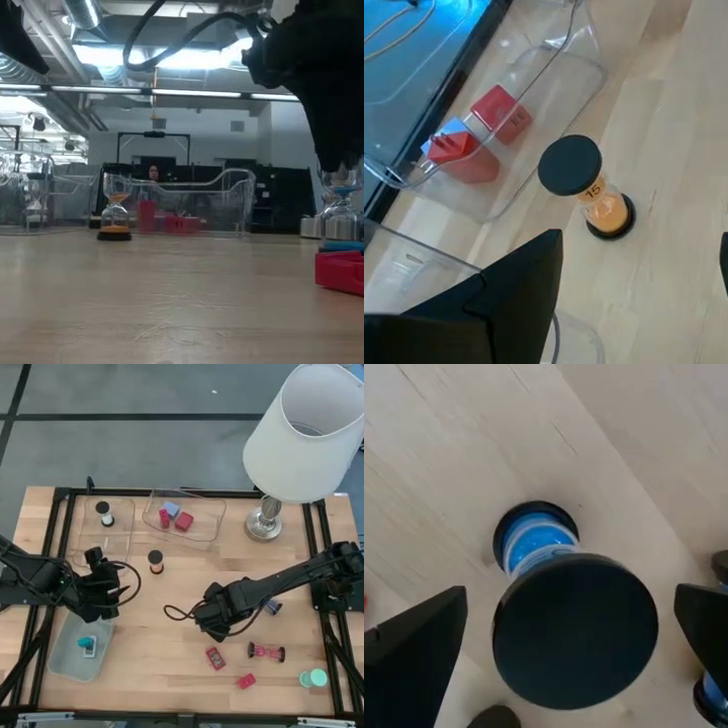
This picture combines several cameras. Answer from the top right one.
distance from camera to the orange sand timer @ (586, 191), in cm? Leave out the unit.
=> 25
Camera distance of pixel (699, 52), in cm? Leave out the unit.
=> 37
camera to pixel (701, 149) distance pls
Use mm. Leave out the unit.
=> 315
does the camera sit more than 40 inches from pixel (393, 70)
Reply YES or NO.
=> YES.
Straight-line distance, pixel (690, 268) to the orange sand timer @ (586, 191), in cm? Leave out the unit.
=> 11
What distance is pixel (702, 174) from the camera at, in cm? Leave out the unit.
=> 30
